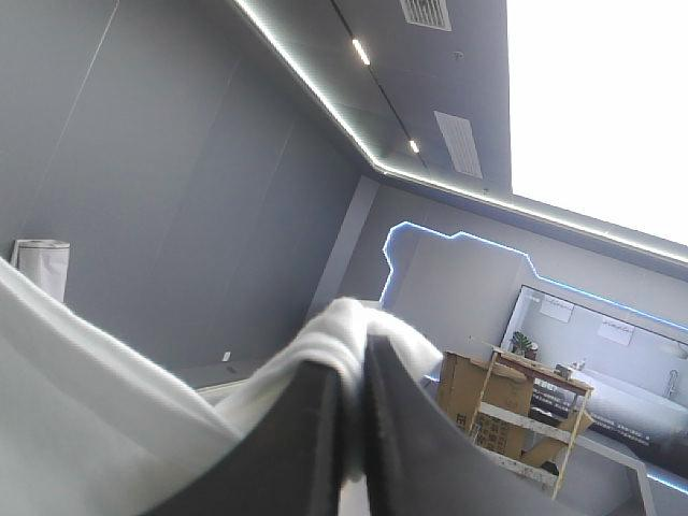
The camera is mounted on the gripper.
Quick one: the spot at pixel x=228, y=386 or the spot at pixel x=484, y=310, which is farther out from the camera? Reply in plain English.

That would be the spot at pixel x=484, y=310.

What is the depth value of the spot at pixel x=153, y=18? No need to be exact. Reply in plain English.

Estimated at 10 feet.

nearer the camera? the spot at pixel x=416, y=254 or the spot at pixel x=53, y=83
Reply in plain English.

It looks like the spot at pixel x=53, y=83 is nearer.

Report the depth value at the spot at pixel x=58, y=25. No need to be exact. Reply in plain English.

9 feet or so.

Q: distance between the spot at pixel x=153, y=18 and the spot at pixel x=58, y=25? No need to be exact. Reply in plain English.

About 2 feet.

